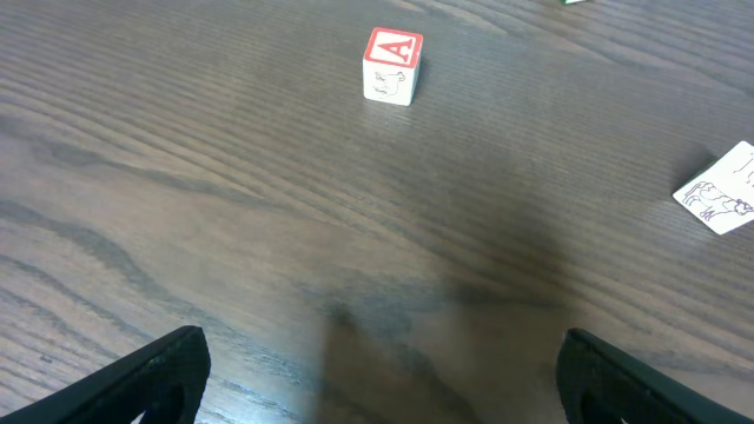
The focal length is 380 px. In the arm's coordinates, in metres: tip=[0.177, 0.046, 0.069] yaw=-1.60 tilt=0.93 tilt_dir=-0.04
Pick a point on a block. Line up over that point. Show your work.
Block: pixel (394, 48)
Where the gripper would land: (372, 375)
Error right in the image ~ 0.009 m
Error up in the image ~ 0.171 m
Image right, in the arm's axes = (cos(yaw), sin(yaw)) = (cos(-1.60), sin(-1.60)) = (-0.029, -1.000)
Image up, in the arm's axes = (-sin(yaw), cos(yaw)) = (1.000, -0.029)
Move = error right * image right + error up * image up = 0.009 * (-0.029, -1.000) + 0.171 * (1.000, -0.029) = (0.171, -0.014) m
Goal = tip + move = (0.177, 0.046) + (0.171, -0.014) = (0.348, 0.032) m
Length of the move = sqrt(0.171**2 + (-0.014)**2) = 0.172 m
Lined up before the move (within 0.02 m)? 0.172 >= 0.02, so no
